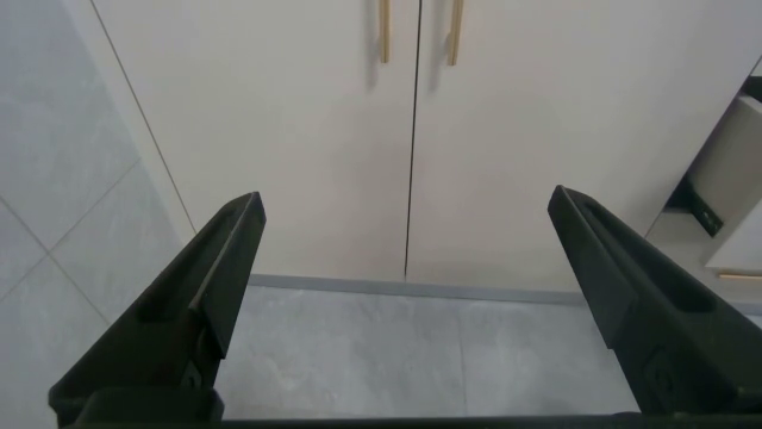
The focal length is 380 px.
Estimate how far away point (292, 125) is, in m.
0.55
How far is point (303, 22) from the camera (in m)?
0.45
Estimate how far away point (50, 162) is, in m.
0.45
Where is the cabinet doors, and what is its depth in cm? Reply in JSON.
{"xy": [512, 143], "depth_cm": 53.6}
